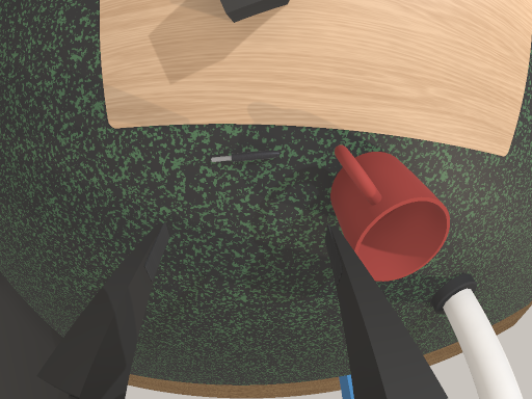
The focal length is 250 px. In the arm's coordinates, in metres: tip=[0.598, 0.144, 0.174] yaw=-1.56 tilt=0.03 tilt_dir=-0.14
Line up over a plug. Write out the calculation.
Plug: at (248, 156)
Going straight down, the gripper lands at: (251, 166)
Error right in the image ~ -0.002 m
Error up in the image ~ 0.012 m
Image right, in the arm's axes = (cos(yaw), sin(yaw)) = (cos(-1.56), sin(-1.56)) = (0.011, -1.000)
Image up, in the arm's axes = (-sin(yaw), cos(yaw)) = (1.000, 0.011)
Move = error right * image right + error up * image up = -0.002 * (0.011, -1.000) + 0.012 * (1.000, 0.011) = (0.012, 0.002) m
New position = tip + move = (0.598, 0.144) + (0.012, 0.002) = (0.610, 0.146) m
Length of the move = sqrt(0.012**2 + 0.002**2) = 0.012 m
Lined up already (within 0.02 m)? 0.012 < 0.02, so yes
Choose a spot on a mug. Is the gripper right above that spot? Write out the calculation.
Mug: at (398, 229)
Going straight down, the gripper lands at: (251, 166)
Error right in the image ~ 0.141 m
Error up in the image ~ -0.050 m
Image right, in the arm's axes = (cos(yaw), sin(yaw)) = (cos(-1.56), sin(-1.56)) = (0.011, -1.000)
Image up, in the arm's axes = (-sin(yaw), cos(yaw)) = (1.000, 0.011)
Move = error right * image right + error up * image up = 0.141 * (0.011, -1.000) + (-0.050) * (1.000, 0.011) = (-0.048, -0.142) m
New position = tip + move = (0.598, 0.144) + (-0.048, -0.142) = (0.550, 0.002) m
Length of the move = sqrt((-0.048)**2 + (-0.142)**2) = 0.150 m
Lined up (within 0.02 m)? 0.150 >= 0.02, so no
